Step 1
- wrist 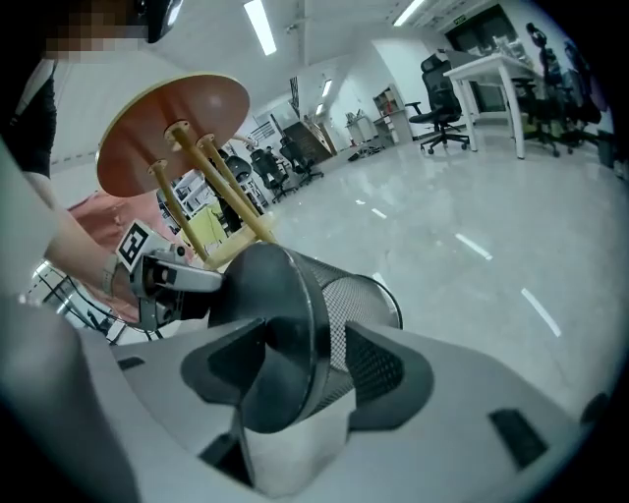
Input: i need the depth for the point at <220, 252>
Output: 0.505 meters
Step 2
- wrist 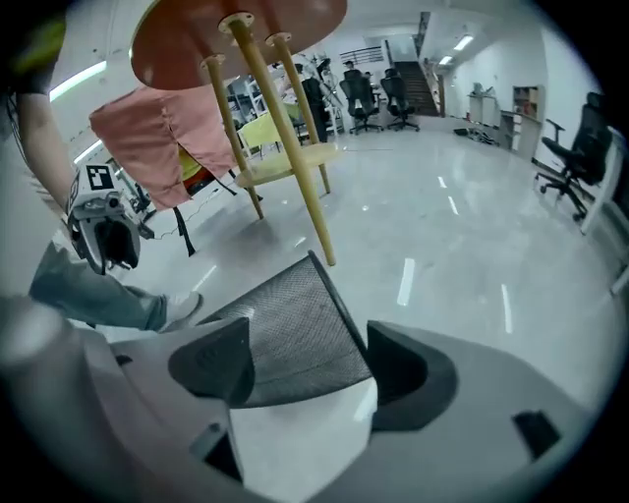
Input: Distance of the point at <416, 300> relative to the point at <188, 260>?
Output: 1.025 meters
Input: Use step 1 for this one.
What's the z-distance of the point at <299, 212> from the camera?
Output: 1.545 meters
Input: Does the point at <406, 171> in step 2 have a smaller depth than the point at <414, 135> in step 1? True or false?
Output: true
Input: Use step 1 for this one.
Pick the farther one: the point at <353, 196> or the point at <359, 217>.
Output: the point at <353, 196>
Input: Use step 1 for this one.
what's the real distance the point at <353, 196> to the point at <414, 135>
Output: 2.853 meters
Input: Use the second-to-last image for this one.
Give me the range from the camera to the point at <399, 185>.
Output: 0.899 meters
